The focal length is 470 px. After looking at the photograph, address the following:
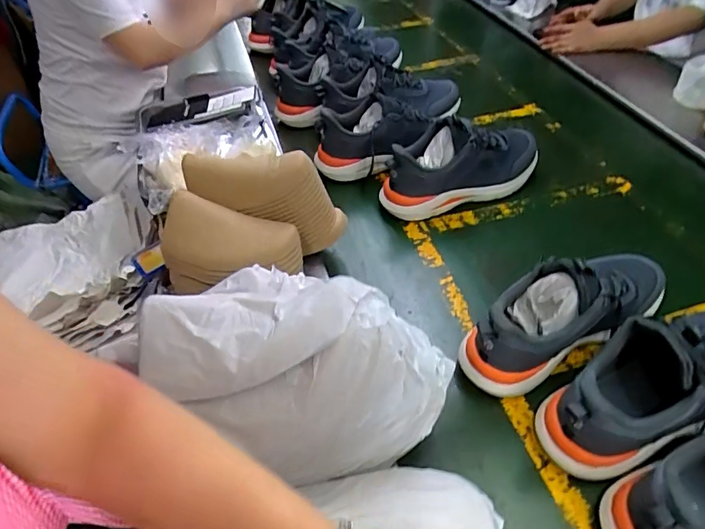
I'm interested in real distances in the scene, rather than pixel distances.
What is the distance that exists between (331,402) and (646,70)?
143.5 centimetres

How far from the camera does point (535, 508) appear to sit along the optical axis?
57.5 cm

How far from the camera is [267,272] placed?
1.773 ft

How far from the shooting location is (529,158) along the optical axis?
922mm

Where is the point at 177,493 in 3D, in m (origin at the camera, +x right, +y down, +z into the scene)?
(-0.098, 0.128, 0.256)

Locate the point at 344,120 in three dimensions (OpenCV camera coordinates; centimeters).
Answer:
(-1.8, -28.9, 93.9)

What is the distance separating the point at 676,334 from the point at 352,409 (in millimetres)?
358

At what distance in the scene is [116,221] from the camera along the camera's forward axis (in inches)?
35.64

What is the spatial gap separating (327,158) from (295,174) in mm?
254

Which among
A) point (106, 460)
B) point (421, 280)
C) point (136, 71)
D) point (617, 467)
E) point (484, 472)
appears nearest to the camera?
point (106, 460)

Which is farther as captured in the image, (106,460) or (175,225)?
(175,225)

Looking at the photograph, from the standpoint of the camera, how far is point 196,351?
39.3 centimetres

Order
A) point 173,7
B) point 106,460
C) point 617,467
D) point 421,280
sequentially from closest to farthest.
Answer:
point 106,460 → point 617,467 → point 421,280 → point 173,7

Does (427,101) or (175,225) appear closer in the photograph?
(175,225)

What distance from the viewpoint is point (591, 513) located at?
0.53 m

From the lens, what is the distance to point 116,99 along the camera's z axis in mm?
1073

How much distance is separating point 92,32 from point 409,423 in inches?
38.70

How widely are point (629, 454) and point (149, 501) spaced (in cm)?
49.0

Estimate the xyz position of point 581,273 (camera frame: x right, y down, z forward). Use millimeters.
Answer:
(268, 11, 559)

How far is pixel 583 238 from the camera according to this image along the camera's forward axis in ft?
2.76

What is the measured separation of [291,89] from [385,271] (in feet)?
1.62

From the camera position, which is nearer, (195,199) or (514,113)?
(195,199)

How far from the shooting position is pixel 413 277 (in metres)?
0.77
